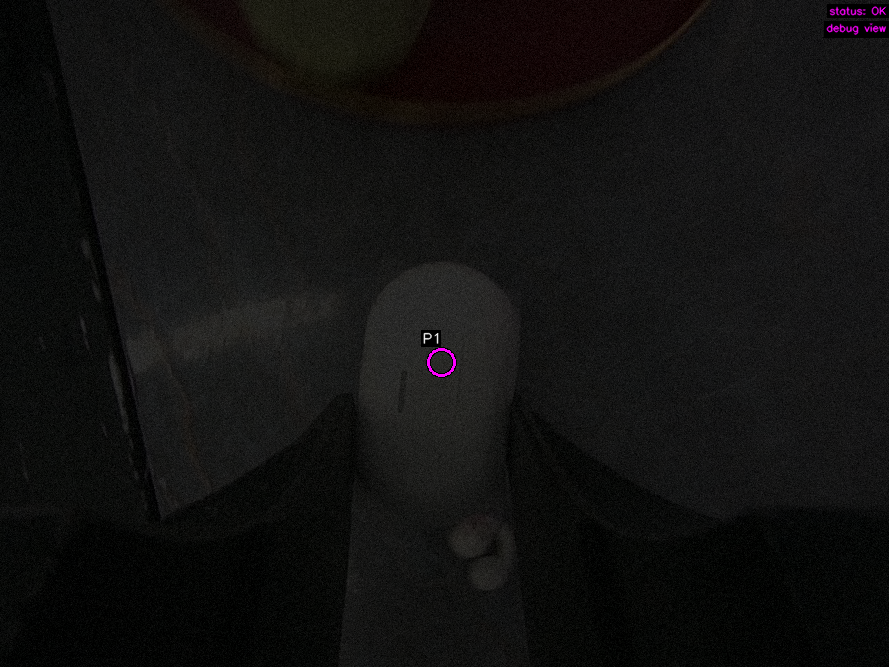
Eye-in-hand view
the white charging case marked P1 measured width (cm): 3.7
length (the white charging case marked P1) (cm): 6.5
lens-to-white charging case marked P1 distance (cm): 12.8
